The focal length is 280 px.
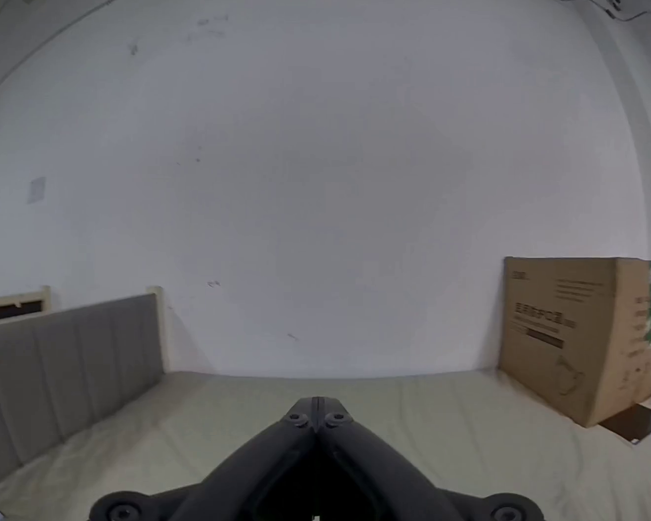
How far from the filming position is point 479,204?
3.566 feet

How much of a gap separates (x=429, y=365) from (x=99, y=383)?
4.085ft

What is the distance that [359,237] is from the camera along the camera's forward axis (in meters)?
1.095

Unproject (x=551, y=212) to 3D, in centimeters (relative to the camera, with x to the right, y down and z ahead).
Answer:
(111.0, -25.1, 107.8)

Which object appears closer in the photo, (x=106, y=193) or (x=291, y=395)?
(x=291, y=395)

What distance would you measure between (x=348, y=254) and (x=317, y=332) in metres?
0.336

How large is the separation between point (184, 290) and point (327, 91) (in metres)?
1.062

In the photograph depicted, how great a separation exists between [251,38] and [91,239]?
129.1 cm

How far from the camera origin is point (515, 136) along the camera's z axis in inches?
42.40

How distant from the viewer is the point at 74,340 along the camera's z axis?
56.0 cm

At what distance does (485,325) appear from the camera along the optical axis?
3.581 feet

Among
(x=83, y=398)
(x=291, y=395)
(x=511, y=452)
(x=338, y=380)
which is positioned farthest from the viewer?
(x=338, y=380)

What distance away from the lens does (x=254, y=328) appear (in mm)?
1096

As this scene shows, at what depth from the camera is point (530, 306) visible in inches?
34.87

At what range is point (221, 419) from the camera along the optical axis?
71.1 centimetres

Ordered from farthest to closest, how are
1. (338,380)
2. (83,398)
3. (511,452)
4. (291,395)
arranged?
1. (338,380)
2. (291,395)
3. (83,398)
4. (511,452)

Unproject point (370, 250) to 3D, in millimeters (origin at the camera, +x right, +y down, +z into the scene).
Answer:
(178, -39, 1094)

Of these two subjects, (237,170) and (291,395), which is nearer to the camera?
(291,395)

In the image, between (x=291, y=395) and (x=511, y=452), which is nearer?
(x=511, y=452)

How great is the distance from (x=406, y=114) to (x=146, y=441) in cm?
149.4

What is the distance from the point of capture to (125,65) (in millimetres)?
1089

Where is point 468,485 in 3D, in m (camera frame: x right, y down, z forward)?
(0.307, 0.463, 0.408)

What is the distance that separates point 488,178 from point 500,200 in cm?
10.8
